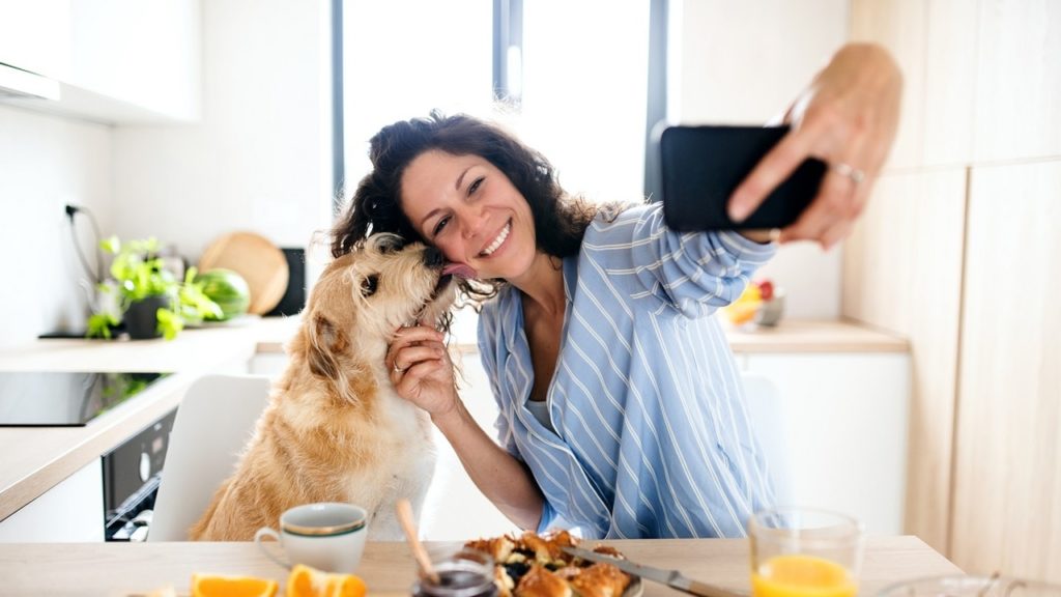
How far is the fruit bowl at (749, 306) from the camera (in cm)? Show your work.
Opposite edges: (724, 309), (783, 309)
True size ≈ 23.2 cm
Apparent size = 783 - 724 = 59 px
Focal length ≈ 860 px
Distance = focal length · true size / apparent size = 860 · 23.2 / 59 = 338.2 cm
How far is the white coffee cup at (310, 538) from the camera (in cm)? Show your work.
Opposite edges: (256, 532), (365, 546)
True size ≈ 12.4 cm
Apparent size = √((365 - 256)² + (546 - 532)²) = 110 px
Distance = focal length · true size / apparent size = 860 · 12.4 / 110 = 96.9 cm
